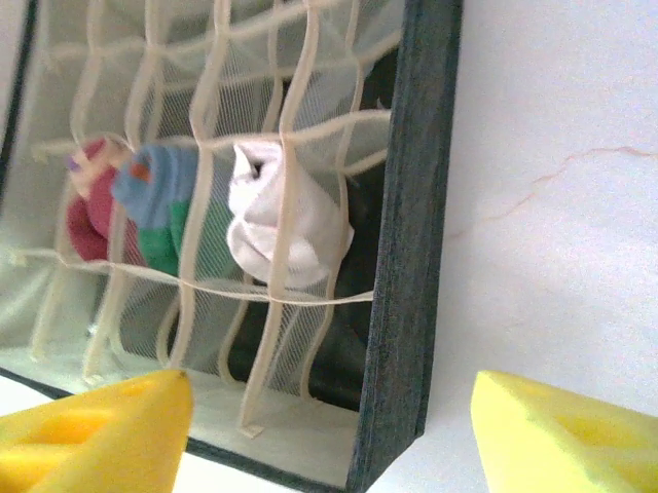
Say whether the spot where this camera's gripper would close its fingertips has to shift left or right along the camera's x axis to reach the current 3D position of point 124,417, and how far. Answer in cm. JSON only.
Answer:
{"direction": "left", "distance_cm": 3.6}

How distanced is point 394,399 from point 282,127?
0.473ft

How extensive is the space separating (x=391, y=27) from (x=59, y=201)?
294 mm

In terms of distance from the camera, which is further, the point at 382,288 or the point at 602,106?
the point at 602,106

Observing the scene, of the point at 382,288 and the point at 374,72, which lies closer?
the point at 382,288

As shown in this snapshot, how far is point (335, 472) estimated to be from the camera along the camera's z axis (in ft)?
0.544

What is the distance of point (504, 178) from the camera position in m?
0.235

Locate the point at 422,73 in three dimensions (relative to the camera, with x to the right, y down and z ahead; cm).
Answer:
(4.3, -7.9, 18.3)

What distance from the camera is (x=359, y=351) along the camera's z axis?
26.0 cm

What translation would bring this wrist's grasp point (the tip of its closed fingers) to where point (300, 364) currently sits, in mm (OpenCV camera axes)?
(-19, 44, 173)

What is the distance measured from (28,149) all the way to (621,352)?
16.71 inches

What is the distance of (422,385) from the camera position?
0.230 m

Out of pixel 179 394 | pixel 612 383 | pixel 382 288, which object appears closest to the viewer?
pixel 179 394

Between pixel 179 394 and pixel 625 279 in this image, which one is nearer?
pixel 179 394

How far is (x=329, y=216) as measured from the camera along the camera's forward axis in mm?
248

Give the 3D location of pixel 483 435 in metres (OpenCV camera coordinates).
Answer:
(0.035, 0.042, 0.089)

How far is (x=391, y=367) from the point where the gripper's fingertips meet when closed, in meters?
0.081

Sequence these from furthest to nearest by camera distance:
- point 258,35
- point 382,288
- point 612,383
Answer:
point 258,35 > point 612,383 > point 382,288

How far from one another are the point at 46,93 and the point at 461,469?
40.5cm

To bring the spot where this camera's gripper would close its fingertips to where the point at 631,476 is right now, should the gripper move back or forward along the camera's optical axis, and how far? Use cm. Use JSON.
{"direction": "back", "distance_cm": 3.6}

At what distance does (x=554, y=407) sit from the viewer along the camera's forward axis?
0.072m

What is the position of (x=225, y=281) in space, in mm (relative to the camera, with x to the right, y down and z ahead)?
(-66, 23, 265)

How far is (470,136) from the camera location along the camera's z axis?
9.72 inches

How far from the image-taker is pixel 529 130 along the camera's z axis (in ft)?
0.759

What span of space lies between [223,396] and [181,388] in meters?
0.176

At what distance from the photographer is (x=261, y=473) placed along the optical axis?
167 millimetres

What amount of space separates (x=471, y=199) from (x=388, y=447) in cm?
14.7
